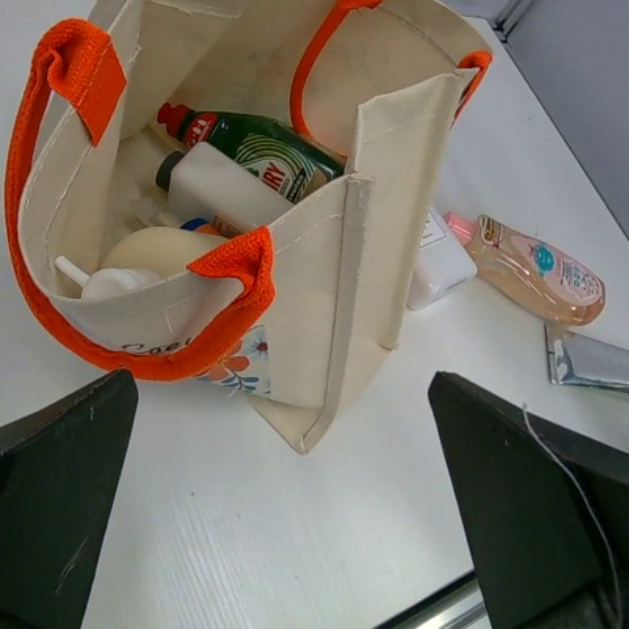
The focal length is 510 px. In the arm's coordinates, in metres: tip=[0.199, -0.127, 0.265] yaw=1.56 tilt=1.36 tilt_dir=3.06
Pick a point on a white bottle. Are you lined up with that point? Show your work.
White bottle: at (207, 186)
Going straight down, the gripper lands at: (164, 500)
Error right in the picture ~ -0.004 m
Error up in the picture ~ 0.228 m
Picture right, in the arm's axes = (cos(yaw), sin(yaw)) = (cos(1.56), sin(1.56)) = (0.011, 1.000)
Picture up, in the arm's axes = (-sin(yaw), cos(yaw)) = (-1.000, 0.011)
Move = error right * picture right + error up * picture up = -0.004 * (0.011, 1.000) + 0.228 * (-1.000, 0.011) = (-0.228, -0.001) m
Goal = tip + move = (0.199, -0.127) + (-0.228, -0.001) = (-0.029, -0.128) m
Length of the move = sqrt((-0.228)**2 + (-0.001)**2) = 0.228 m
Lined up (within 0.02 m)? 0.228 >= 0.02, so no
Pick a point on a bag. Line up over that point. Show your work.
Bag: at (385, 72)
Going straight down, the gripper lands at: (164, 500)
Error right in the picture ~ 0.115 m
Error up in the picture ~ 0.315 m
Picture right, in the arm's axes = (cos(yaw), sin(yaw)) = (cos(1.56), sin(1.56)) = (0.011, 1.000)
Picture up, in the arm's axes = (-sin(yaw), cos(yaw)) = (-1.000, 0.011)
Move = error right * picture right + error up * picture up = 0.115 * (0.011, 1.000) + 0.315 * (-1.000, 0.011) = (-0.314, 0.118) m
Goal = tip + move = (0.199, -0.127) + (-0.314, 0.118) = (-0.115, -0.009) m
Length of the move = sqrt((-0.314)**2 + 0.118**2) = 0.335 m
Lined up already (within 0.02 m)? 0.335 >= 0.02, so no
